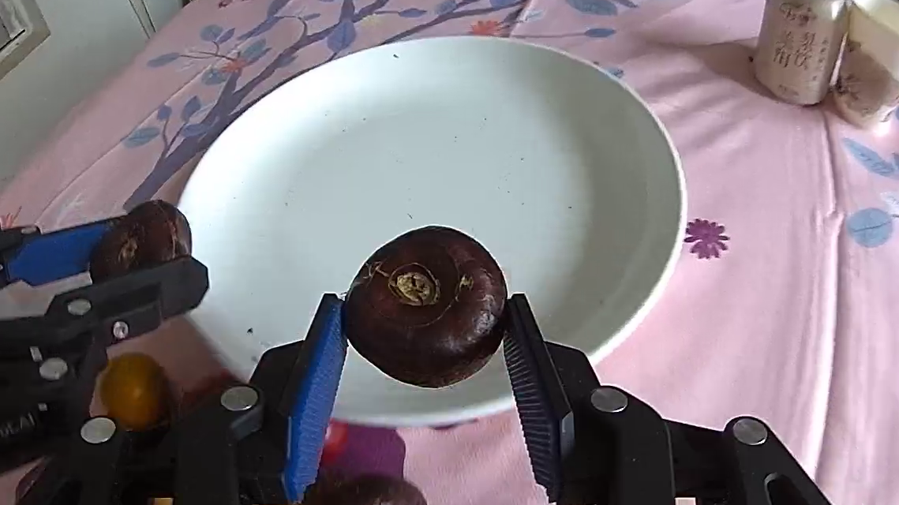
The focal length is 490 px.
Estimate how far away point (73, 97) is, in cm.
107.3
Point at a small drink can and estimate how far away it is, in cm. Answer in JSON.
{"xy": [802, 30], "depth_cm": 23.6}
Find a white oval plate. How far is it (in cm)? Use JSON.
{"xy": [512, 144], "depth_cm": 27.7}
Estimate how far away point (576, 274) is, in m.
0.21
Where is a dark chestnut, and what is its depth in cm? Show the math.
Position in the image: (425, 304)
Edges: (378, 367), (482, 246)
Size in the image = √((482 − 378)² + (367 − 246)²) = 160 px
Real size ≈ 4.0 cm
Depth = focal length × real size ÷ size in the image = 490 × 4.0 ÷ 160 = 12.2 cm
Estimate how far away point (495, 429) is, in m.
0.17
